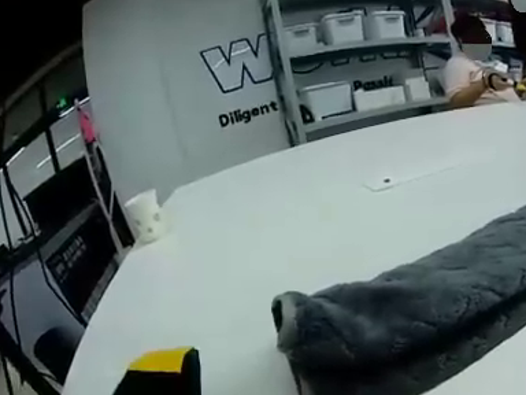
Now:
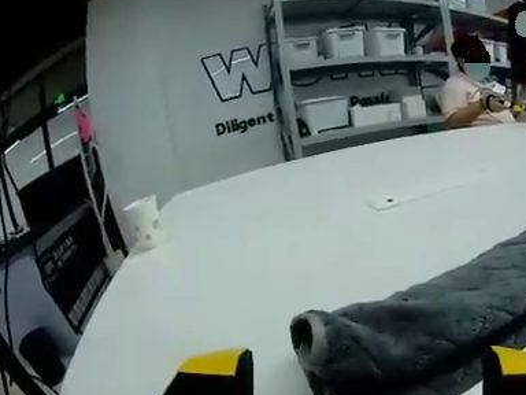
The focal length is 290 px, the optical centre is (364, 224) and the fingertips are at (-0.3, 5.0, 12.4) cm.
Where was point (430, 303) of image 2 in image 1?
[411, 284]
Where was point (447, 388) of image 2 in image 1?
[429, 374]
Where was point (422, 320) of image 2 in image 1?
[397, 300]
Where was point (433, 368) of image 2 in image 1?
[410, 352]
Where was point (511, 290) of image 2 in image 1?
[502, 268]
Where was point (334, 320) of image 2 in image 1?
[307, 301]
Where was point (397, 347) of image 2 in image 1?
[374, 330]
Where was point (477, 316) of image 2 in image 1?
[461, 296]
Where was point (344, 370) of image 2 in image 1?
[314, 354]
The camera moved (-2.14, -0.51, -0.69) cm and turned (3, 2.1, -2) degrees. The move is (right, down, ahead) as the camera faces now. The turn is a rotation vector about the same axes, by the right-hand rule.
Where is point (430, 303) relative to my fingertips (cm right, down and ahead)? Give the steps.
Same point in image 1: (411, 284)
Lens distortion: small
With the camera's turn undone = (411, 284) rotated by (-3, -2.1, 2) degrees = (398, 301)
Shift in x = 398 - 430 = -32 px
Pixels from centre = 398 - 364 = 34 px
Depth = (focal length * move right - pixels from centre * move ahead) / shift = (290 * (-2.14) - 34 * (-0.69)) / (-32) = (-620.6 - (-23.46)) / (-32) = -597.14 / (-32) = 18.7 cm
Right of the camera: about 4.4 cm
Down from the camera: about 5.4 cm
From the fingertips = (right, down, depth) - fingertips = (4.4, 5.4, 18.7) - (-0.3, 5.0, 12.4) = (4.7, 0.4, 6.3) cm
Between the fingers? no
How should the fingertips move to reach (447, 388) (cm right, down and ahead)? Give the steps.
Same point in image 1: (429, 374)
Lens distortion: too large to triangulate
Estimated depth: about 14.8 cm
Right of the camera: about 4.9 cm
Down from the camera: about 9.8 cm
From the fingertips = (right, down, depth) - fingertips = (4.9, 9.8, 14.8) - (-0.3, 5.0, 12.4) = (5.2, 4.8, 2.4) cm
Between the fingers? no
